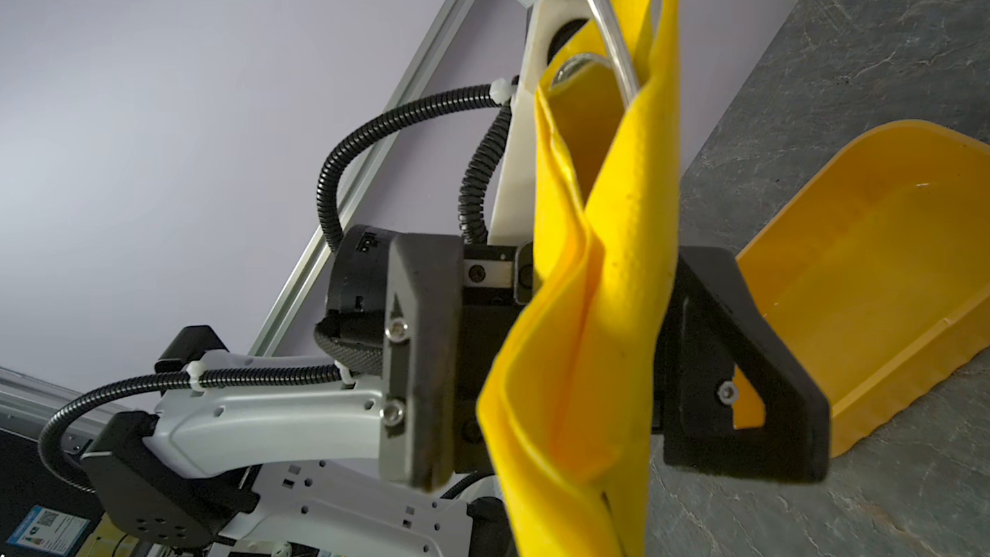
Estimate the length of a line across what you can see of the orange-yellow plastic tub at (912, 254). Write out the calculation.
Actual span ≈ 16.7 cm
Edges: (826, 166), (969, 358)
Apparent span = √((969 − 826)² + (358 − 166)²) = 239 px
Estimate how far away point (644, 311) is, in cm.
8.8
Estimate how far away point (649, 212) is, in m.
0.091
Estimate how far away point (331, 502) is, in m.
0.375
